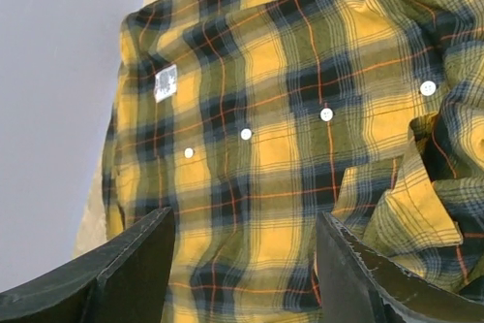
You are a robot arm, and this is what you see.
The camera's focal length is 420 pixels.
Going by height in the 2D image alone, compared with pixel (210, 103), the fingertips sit lower.
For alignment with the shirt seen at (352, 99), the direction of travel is right.
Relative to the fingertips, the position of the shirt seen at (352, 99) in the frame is higher.
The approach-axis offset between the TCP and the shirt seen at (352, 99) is 225mm.
